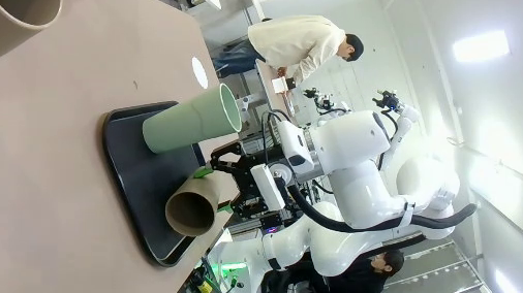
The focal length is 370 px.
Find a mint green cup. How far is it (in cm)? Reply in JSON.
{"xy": [209, 116], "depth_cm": 58.4}
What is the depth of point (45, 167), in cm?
39.0
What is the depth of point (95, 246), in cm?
44.1
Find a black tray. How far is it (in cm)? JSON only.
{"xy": [147, 177], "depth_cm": 60.8}
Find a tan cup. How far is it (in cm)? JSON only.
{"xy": [190, 208], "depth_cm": 67.7}
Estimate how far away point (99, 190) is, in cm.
48.0
